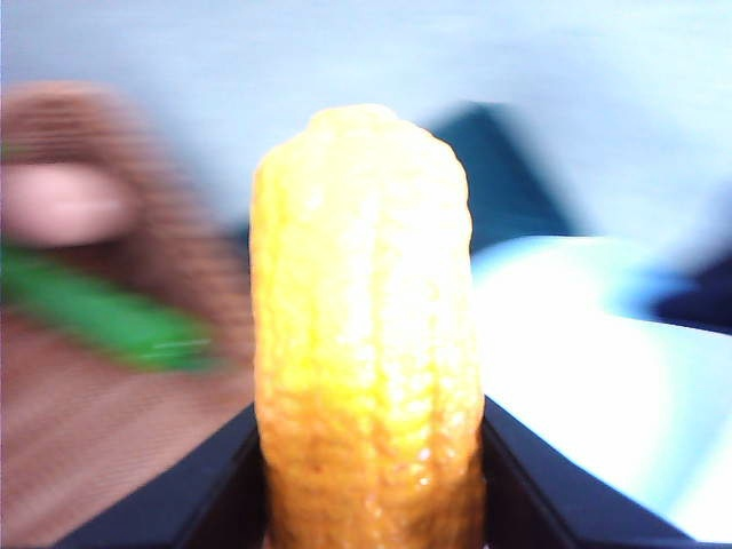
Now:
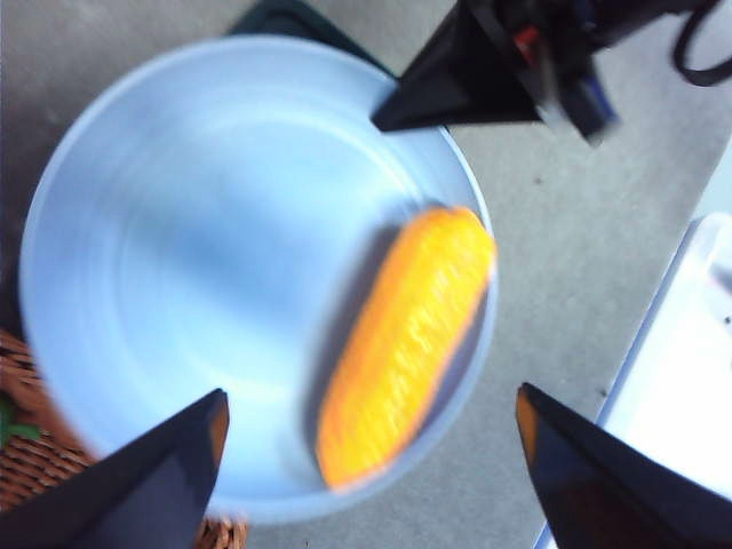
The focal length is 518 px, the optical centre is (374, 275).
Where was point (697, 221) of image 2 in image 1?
out of view
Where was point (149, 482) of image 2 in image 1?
on the gripper
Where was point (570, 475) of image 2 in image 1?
on the gripper
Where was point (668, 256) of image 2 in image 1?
out of view
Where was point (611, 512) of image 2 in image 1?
on the gripper
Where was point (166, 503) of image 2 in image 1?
on the gripper
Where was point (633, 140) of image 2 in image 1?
out of view
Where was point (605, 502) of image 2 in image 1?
on the gripper
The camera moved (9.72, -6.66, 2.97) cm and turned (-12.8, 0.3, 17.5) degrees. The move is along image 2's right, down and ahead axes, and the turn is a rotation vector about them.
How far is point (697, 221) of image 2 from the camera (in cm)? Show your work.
Same point in image 1: out of view, so can't triangulate
Depth by eye ≈ 43.1 cm
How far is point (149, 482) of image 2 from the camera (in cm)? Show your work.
Same point in image 1: it moves with the camera, so can't triangulate
Depth by eye ≈ 8.7 cm
